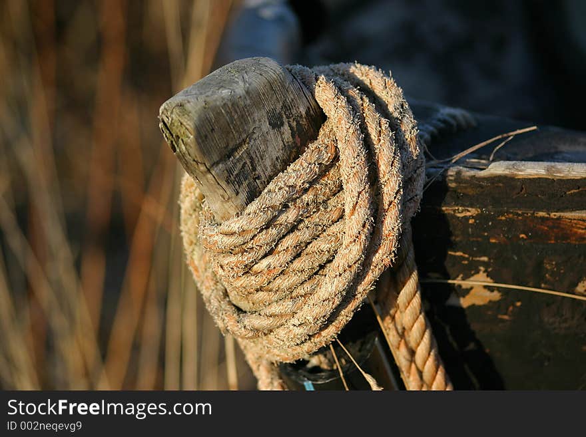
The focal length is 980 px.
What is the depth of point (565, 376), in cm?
85.2
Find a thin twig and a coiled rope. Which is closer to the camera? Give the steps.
Thin twig: at (474, 149), depth ≈ 86.4 cm
Coiled rope: at (324, 237), depth ≈ 73.0 cm
Compare the depths: 73.0 < 86.4
Closer: coiled rope
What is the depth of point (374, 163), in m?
0.735
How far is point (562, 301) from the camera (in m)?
0.815
